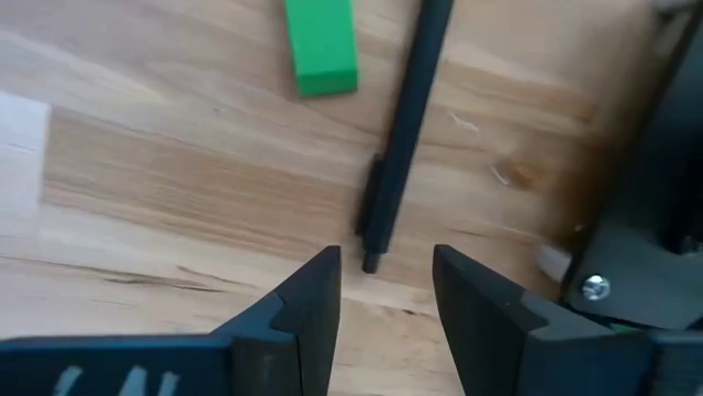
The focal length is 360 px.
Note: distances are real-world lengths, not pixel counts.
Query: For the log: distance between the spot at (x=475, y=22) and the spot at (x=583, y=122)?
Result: 5.7 cm
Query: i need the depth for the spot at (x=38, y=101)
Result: 10.2 cm
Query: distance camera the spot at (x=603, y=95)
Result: 13.1 cm
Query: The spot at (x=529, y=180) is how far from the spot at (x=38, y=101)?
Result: 16.4 cm
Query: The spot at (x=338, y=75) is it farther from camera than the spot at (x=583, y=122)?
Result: no
